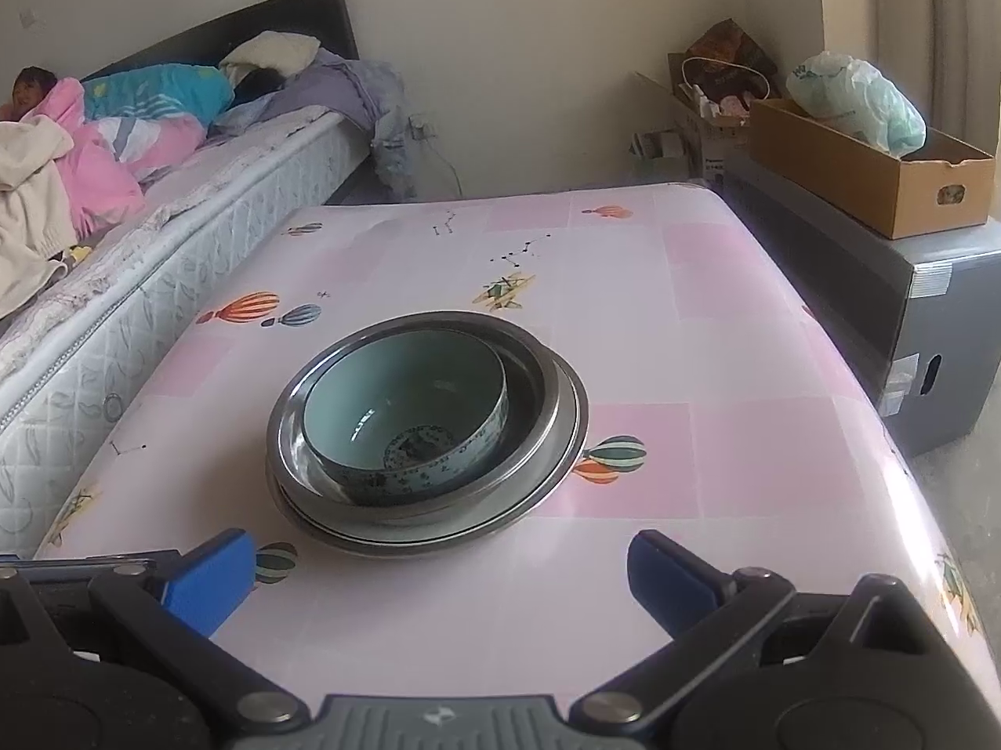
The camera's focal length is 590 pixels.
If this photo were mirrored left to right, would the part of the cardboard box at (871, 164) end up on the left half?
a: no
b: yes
b: yes
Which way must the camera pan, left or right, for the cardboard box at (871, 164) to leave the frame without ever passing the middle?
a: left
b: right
a: left
